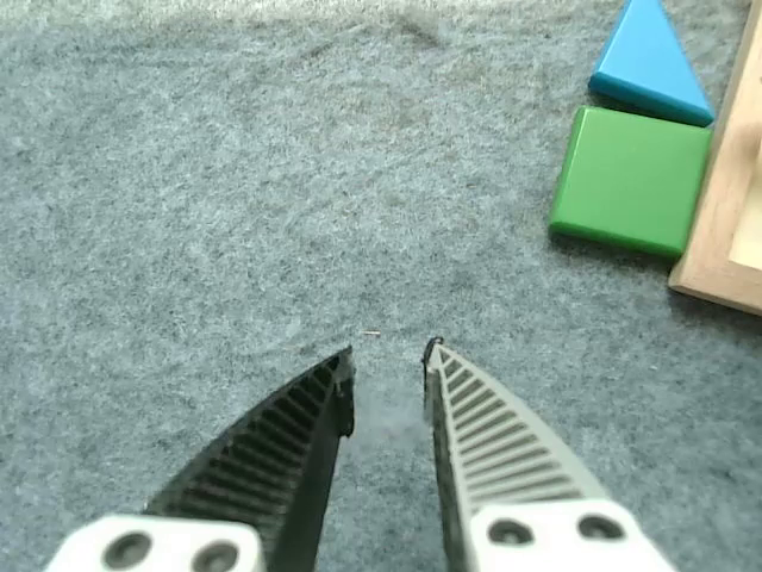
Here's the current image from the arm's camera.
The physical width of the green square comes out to 35 millimeters.
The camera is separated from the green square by 145 millimeters.
